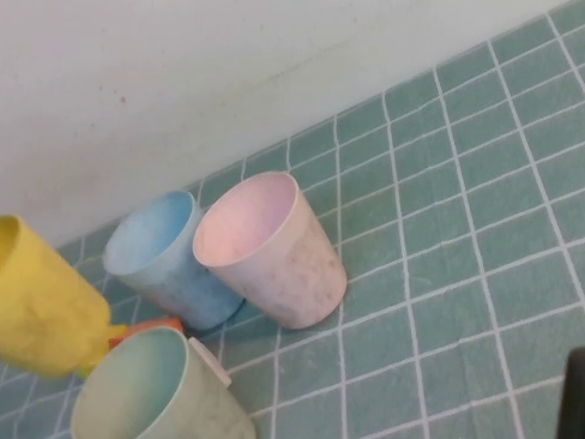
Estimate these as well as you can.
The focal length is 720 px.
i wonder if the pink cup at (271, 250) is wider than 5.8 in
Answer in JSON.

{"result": false}

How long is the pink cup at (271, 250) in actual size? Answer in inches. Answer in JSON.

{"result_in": 4.1}

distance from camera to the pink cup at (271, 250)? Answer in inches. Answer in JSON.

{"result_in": 16.1}

